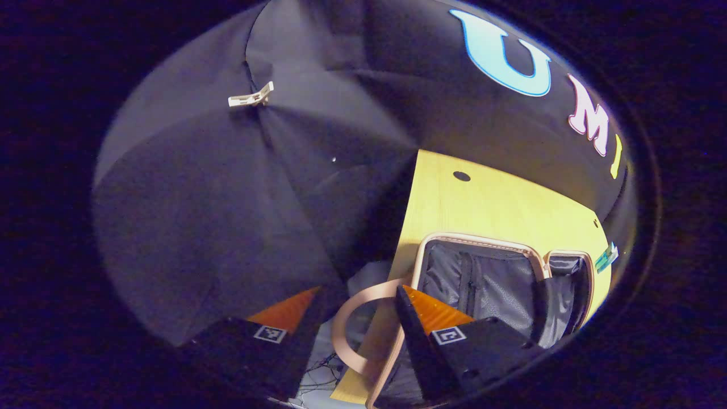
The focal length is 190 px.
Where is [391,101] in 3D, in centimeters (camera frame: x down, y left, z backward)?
(-33.6, -6.8, -43.1)

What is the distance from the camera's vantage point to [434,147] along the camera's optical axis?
1.810ft

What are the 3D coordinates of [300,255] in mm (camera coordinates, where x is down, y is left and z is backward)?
(148, 184, -468)

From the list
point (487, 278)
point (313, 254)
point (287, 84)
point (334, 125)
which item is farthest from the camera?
point (313, 254)

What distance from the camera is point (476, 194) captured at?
1.396 feet

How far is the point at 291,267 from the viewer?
450 mm

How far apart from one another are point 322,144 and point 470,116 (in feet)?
1.35

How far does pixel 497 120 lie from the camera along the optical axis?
14.19 inches

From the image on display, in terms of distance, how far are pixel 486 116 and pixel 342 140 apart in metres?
0.41

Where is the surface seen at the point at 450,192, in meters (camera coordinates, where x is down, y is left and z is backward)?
(-0.046, -0.210, -0.430)

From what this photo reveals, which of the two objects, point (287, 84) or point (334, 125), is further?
point (334, 125)

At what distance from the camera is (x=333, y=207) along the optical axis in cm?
52.2

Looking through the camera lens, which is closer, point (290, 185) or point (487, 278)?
point (487, 278)

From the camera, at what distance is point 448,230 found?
1.103 feet

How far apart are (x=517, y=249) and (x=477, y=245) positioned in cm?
8.2

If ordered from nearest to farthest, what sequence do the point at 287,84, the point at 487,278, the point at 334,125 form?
the point at 487,278 < the point at 287,84 < the point at 334,125

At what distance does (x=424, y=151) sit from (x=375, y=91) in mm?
289

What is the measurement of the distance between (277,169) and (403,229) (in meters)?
0.30

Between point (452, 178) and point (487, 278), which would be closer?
point (487, 278)

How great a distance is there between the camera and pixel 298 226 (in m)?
0.45

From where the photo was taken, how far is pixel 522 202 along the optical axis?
1.336 ft

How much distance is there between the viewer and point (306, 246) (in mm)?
480

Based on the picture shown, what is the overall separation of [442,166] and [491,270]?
0.41 m
